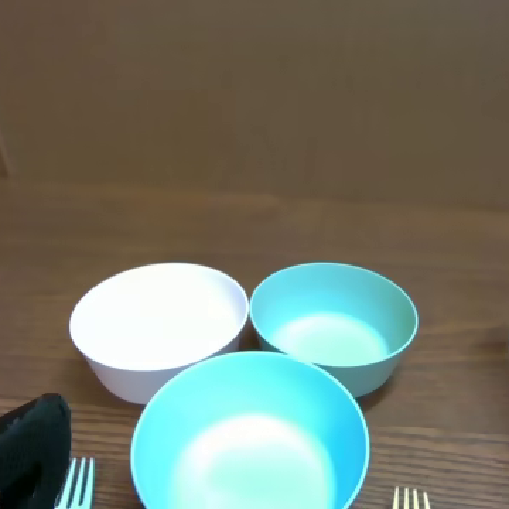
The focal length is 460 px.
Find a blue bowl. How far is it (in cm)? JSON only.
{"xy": [249, 440], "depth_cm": 27.8}
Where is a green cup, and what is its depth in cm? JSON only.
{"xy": [334, 316], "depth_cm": 38.6}
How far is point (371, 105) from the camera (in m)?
0.56
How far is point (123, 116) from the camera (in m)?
0.58
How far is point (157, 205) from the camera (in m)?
0.58
